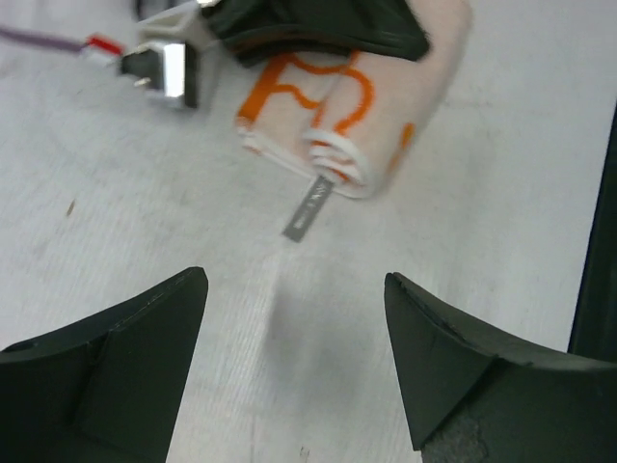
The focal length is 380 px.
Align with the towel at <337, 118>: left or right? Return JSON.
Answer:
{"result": "right"}
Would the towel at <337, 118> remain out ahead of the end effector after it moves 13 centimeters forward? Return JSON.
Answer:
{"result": false}
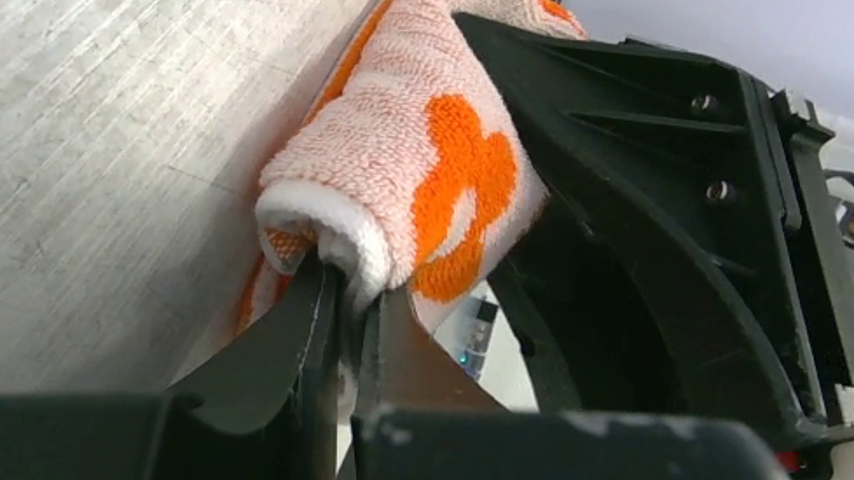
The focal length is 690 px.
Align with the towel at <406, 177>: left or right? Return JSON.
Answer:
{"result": "right"}
